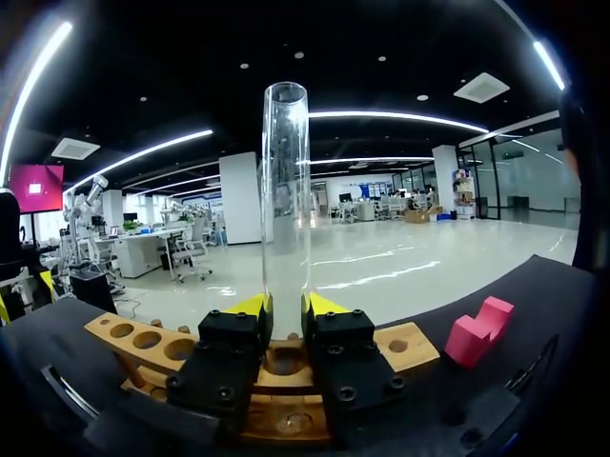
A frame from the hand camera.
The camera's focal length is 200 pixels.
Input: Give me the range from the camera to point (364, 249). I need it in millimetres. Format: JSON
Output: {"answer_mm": 3395}
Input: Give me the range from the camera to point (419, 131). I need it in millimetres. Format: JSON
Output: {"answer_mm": 4299}
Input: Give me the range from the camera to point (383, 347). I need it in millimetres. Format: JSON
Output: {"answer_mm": 78}
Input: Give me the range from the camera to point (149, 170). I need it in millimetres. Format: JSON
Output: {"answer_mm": 4881}
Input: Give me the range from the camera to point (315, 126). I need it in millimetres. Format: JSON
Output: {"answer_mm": 4250}
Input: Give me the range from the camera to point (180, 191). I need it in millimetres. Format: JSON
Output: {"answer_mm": 5463}
